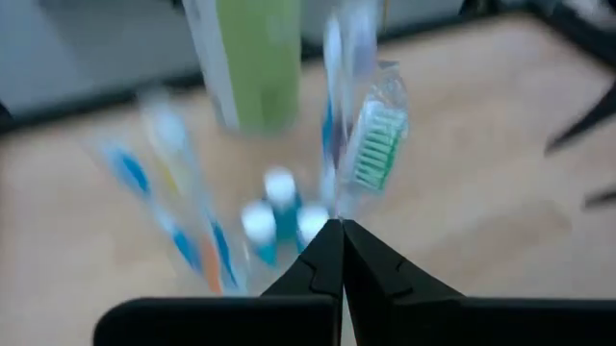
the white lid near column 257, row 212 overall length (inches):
1.2
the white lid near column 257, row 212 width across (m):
0.021
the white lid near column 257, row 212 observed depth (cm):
21.1
